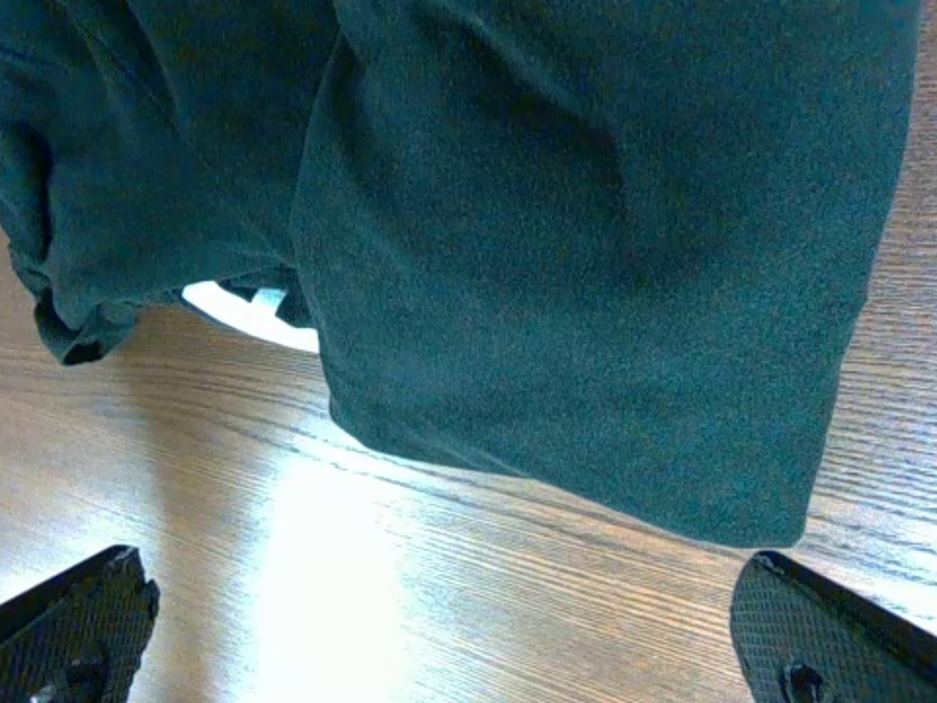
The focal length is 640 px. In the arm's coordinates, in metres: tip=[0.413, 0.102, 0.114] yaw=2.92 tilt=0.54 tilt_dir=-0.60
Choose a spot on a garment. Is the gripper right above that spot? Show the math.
Garment: pixel (561, 186)
Spot straight below the gripper: (602, 412)
Gap right in the image ~ -0.012 m
Gap up in the image ~ 0.058 m
Image right, in the arm's axes = (cos(yaw), sin(yaw)) = (cos(2.92), sin(2.92)) = (-0.976, 0.220)
Image up, in the arm's axes = (-sin(yaw), cos(yaw)) = (-0.220, -0.976)
Move = gap right * image right + gap up * image up = -0.012 * (-0.976, 0.220) + 0.058 * (-0.220, -0.976) = (-0.001, -0.059) m
New position = tip + move = (0.413, 0.102) + (-0.001, -0.059) = (0.412, 0.043) m
Distance to move = sqrt((-0.001)**2 + (-0.059)**2) = 0.059 m
Lined up (within 0.02 m)? 0.059 >= 0.02, so no
